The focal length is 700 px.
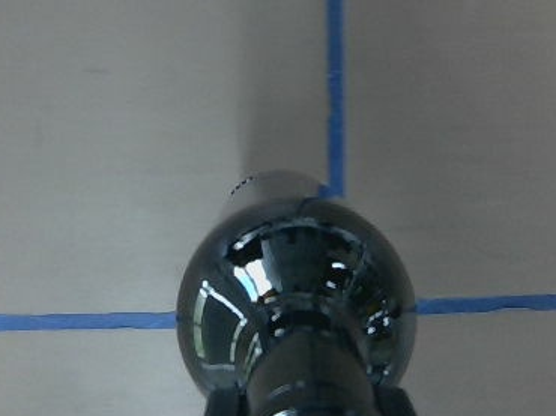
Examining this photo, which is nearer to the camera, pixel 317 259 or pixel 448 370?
pixel 317 259

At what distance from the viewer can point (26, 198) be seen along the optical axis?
0.424 meters

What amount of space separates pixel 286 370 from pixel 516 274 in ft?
1.080

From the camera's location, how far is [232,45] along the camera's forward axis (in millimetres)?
416

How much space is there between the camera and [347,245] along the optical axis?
0.680 ft

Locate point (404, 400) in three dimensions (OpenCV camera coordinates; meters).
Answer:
(0.028, 0.042, 0.155)

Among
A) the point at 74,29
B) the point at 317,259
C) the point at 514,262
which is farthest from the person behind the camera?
the point at 514,262

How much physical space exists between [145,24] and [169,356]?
20.6cm

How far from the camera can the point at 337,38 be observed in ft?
1.371

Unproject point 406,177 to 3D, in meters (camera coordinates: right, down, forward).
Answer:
(0.079, -0.019, 0.430)

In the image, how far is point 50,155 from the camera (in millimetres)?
421

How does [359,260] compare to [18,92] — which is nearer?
[359,260]

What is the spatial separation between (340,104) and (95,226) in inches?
6.63

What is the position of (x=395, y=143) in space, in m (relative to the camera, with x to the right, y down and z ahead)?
(0.072, -0.040, 0.427)

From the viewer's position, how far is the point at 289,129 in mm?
424

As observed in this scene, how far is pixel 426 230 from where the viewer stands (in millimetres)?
434

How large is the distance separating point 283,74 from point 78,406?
9.64 inches

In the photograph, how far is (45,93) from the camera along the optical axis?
416 mm

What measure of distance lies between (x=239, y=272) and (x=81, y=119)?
0.837 feet

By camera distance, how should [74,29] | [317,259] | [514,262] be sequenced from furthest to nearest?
[514,262] → [74,29] → [317,259]

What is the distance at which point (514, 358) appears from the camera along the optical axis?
44.6cm

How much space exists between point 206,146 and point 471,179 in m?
0.164
